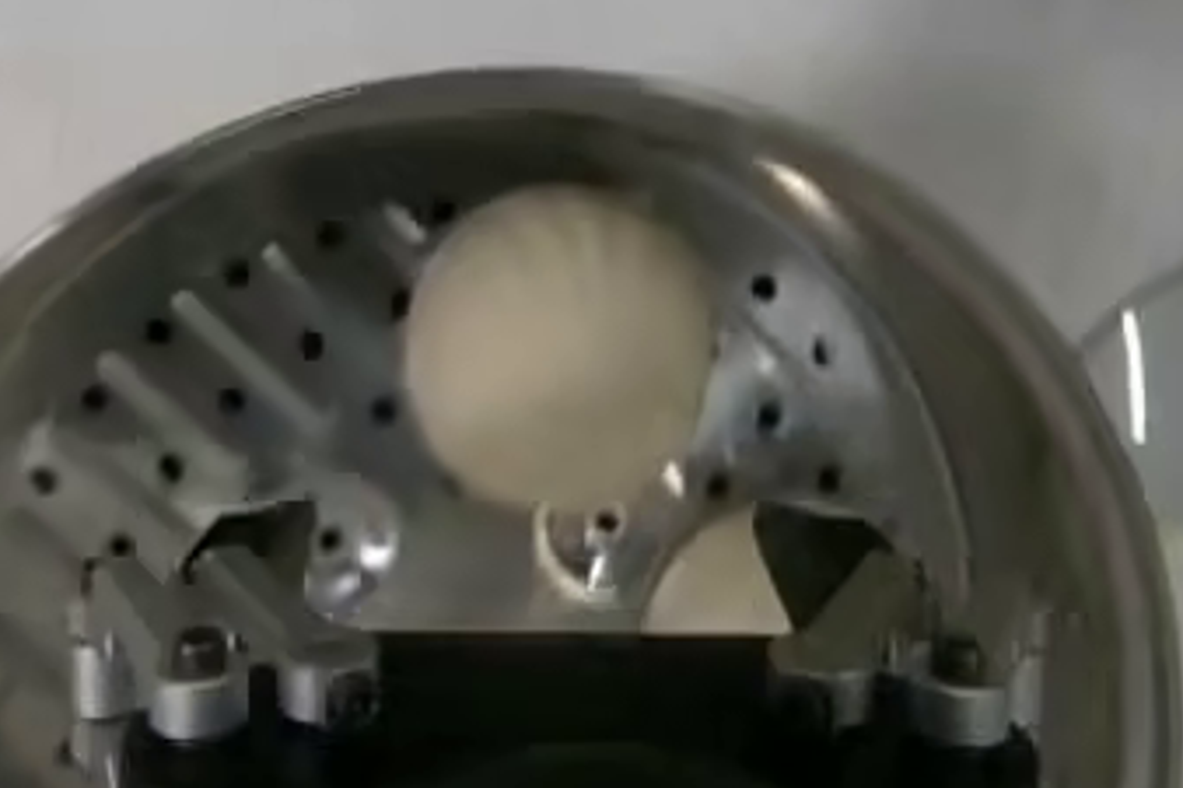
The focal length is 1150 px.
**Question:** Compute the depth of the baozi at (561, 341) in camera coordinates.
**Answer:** The distance between the lens and the baozi at (561, 341) is 25.2 cm.

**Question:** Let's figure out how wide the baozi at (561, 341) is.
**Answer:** Edge to edge, the baozi at (561, 341) spans 7.1 cm.

